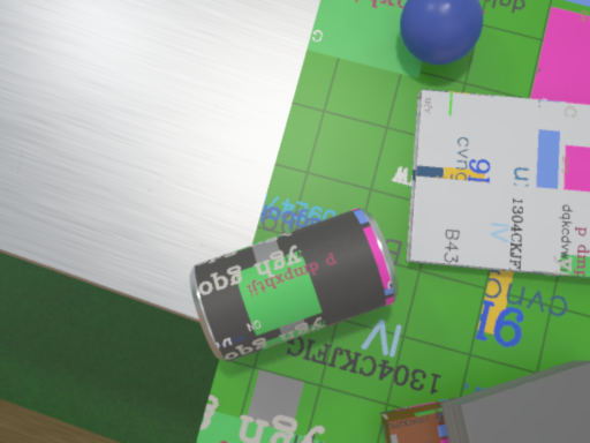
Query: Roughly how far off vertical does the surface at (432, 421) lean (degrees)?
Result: 90°.
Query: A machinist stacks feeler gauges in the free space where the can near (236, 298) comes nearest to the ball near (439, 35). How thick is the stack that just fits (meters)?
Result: 0.12 metres.
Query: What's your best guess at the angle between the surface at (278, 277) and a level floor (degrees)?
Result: 10°.
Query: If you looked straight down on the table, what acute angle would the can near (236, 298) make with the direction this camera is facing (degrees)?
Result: 72°.
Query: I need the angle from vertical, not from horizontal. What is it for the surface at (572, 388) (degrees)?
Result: 63°.
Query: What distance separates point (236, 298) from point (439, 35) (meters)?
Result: 0.22 metres.
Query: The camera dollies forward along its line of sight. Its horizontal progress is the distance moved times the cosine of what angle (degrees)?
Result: 82°.
